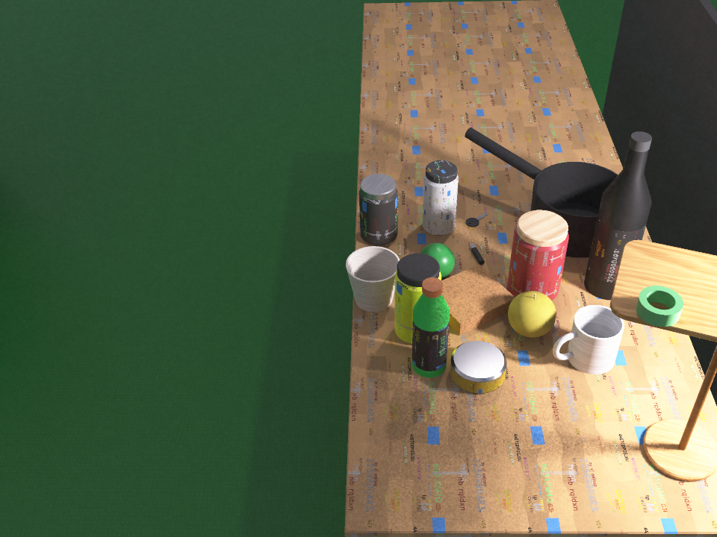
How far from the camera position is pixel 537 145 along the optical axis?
5.723ft

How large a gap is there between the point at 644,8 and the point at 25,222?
2203mm

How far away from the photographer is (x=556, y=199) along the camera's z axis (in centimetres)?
157.8

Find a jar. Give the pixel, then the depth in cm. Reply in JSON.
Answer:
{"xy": [379, 209], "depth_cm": 144.6}

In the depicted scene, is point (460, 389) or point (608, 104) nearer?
point (460, 389)

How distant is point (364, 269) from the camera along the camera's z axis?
1400 millimetres

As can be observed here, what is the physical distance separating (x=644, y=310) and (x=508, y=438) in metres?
0.34

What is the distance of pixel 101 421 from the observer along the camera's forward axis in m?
2.27

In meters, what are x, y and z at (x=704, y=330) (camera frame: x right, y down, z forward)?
(0.391, 0.070, 0.919)

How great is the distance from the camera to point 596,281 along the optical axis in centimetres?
137.2

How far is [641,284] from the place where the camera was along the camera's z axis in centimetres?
97.8

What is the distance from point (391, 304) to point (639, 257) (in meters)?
0.48

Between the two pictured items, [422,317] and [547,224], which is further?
[547,224]

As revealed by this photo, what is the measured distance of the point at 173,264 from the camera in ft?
9.10

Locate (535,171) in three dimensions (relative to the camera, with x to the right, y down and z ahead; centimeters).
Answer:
(32.8, -18.1, 151.0)

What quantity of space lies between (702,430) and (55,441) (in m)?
1.72

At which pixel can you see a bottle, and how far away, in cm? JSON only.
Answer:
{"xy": [619, 218], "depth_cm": 127.2}

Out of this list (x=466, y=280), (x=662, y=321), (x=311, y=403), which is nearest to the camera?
(x=662, y=321)

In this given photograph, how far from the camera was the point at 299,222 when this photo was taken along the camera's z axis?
2.93m
